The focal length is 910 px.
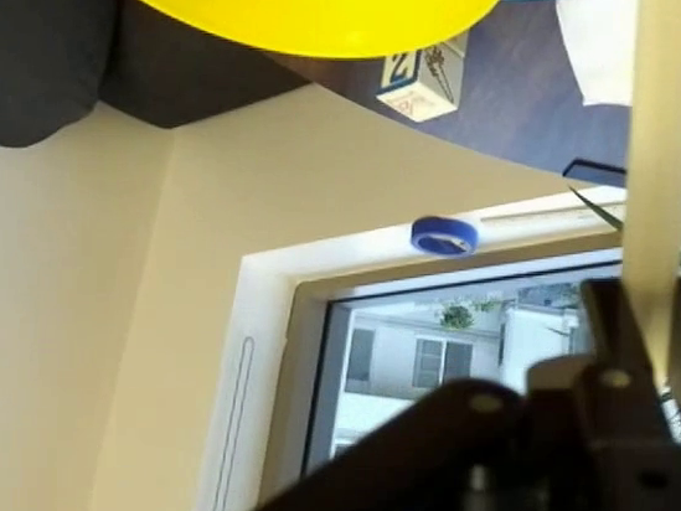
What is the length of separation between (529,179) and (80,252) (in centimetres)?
93.8

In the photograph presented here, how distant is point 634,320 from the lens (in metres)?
0.14

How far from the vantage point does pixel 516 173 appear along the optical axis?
50.14 inches

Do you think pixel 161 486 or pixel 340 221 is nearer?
pixel 340 221

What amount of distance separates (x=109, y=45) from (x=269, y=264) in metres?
0.47

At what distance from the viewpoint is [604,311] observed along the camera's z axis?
0.15 metres

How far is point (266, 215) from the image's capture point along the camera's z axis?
5.463ft

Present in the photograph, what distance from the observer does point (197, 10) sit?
1.343 feet

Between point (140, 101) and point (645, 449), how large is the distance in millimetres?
1824

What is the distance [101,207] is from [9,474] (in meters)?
0.51

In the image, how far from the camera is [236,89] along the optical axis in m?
1.74

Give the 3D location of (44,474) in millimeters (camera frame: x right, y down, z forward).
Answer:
(-517, 389, 1724)

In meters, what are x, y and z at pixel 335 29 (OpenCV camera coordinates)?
(-0.001, -0.103, 0.419)

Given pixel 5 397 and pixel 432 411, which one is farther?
pixel 5 397

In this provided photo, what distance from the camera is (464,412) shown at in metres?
0.12

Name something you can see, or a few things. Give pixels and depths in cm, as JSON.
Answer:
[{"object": "spoon", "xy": [672, 42], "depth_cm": 13.9}]

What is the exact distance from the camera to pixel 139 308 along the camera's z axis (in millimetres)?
1853

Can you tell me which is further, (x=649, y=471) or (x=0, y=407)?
(x=0, y=407)
